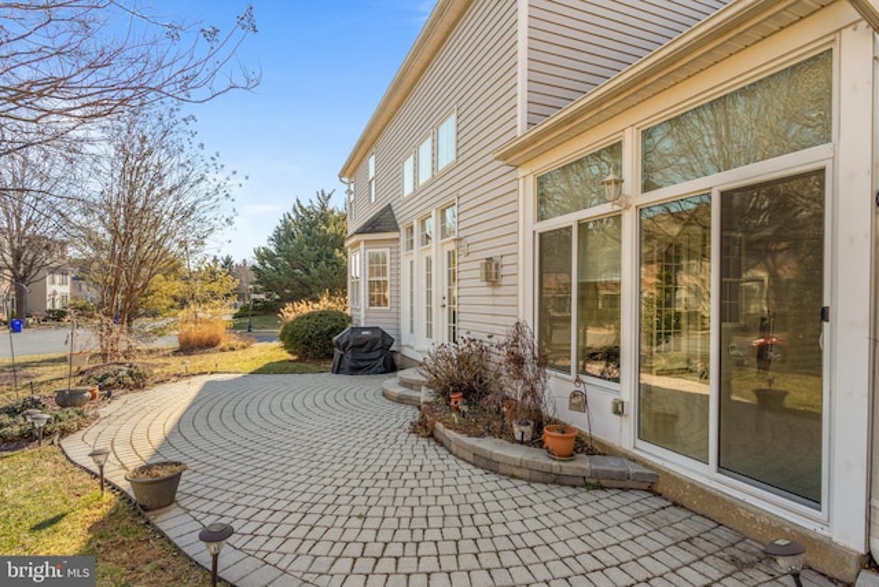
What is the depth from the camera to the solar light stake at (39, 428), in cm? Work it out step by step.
Edges: (49, 414), (39, 445)
Physical size parallel to the image plane ≈ 37.7 cm
Size in pixels = √((49 − 39)² + (445 − 414)²) = 33 px
Focal length ≈ 430 px
Depth = focal length × physical size ÷ size in pixels = 430 × 37.7 ÷ 33 = 491.2 cm
